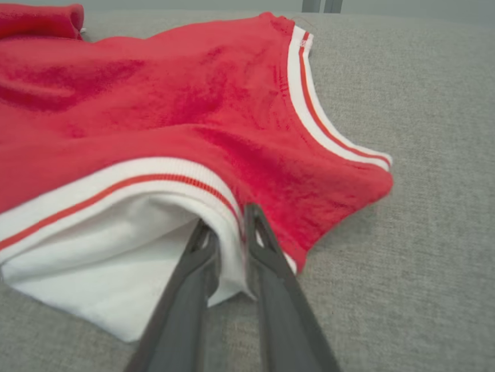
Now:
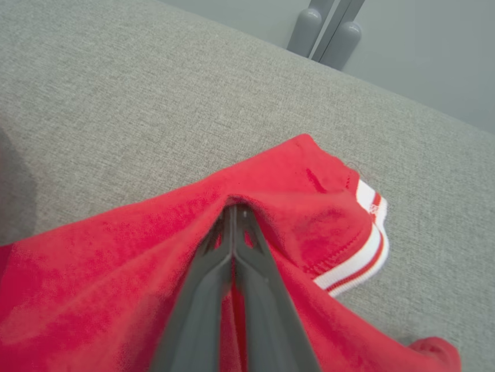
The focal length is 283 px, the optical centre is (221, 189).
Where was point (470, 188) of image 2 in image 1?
[444, 30]
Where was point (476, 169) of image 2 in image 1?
[448, 23]
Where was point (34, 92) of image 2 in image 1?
[137, 37]
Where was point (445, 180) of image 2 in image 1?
[423, 29]
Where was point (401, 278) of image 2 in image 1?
[402, 64]
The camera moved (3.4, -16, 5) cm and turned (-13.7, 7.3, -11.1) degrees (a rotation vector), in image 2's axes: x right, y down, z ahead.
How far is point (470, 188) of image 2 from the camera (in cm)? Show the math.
Same point in image 1: (444, 30)
Lens distortion: too large to triangulate
Depth ≈ 18.2 cm
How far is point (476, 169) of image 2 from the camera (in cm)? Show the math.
Same point in image 1: (448, 23)
Lens distortion: too large to triangulate
Depth ≈ 19.3 cm
